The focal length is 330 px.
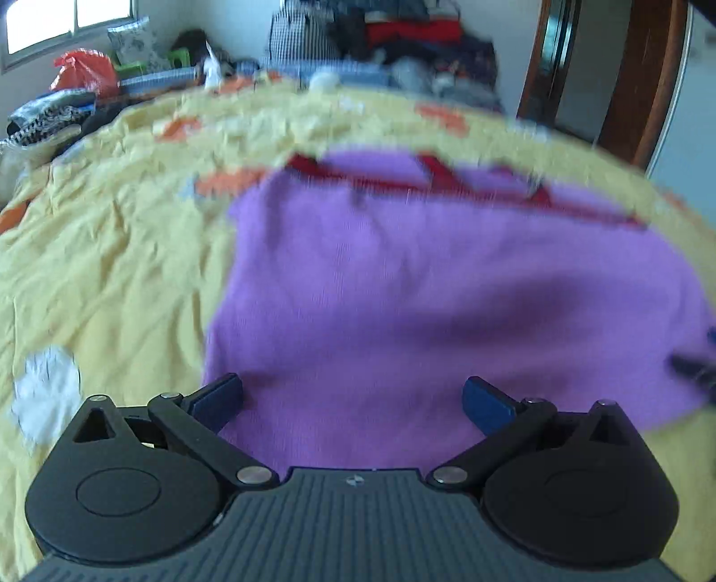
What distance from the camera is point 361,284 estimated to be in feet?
0.579

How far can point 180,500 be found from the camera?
48 millimetres

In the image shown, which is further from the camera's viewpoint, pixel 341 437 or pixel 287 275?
pixel 287 275

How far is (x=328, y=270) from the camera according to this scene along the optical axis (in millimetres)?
176

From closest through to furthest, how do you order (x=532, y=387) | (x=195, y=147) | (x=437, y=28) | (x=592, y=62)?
(x=532, y=387) → (x=195, y=147) → (x=437, y=28) → (x=592, y=62)

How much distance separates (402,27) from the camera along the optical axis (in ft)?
4.339

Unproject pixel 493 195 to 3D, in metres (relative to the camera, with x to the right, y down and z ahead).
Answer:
(0.125, -0.093, 0.269)

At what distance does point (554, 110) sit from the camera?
2.943m

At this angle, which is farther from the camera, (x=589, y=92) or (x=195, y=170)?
(x=589, y=92)

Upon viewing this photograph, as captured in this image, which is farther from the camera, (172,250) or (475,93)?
(475,93)

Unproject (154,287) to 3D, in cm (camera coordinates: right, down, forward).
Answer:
(-12.6, -0.8, 18.6)

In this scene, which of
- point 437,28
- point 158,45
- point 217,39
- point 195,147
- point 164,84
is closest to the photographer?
point 195,147

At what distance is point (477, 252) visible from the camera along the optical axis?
0.205 metres

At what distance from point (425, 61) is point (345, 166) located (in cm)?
176.6

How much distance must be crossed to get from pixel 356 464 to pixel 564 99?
14.197 feet

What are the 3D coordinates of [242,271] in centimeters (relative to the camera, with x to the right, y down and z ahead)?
(-6.0, -1.5, 17.4)

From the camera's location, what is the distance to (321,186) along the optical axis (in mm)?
235

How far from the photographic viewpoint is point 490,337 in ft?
0.566

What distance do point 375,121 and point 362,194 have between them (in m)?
0.248

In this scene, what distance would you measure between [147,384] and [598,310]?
28.2 cm

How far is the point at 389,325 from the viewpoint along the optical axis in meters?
0.176

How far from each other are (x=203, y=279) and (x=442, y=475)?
18.1cm

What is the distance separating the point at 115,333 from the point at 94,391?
0.039 metres
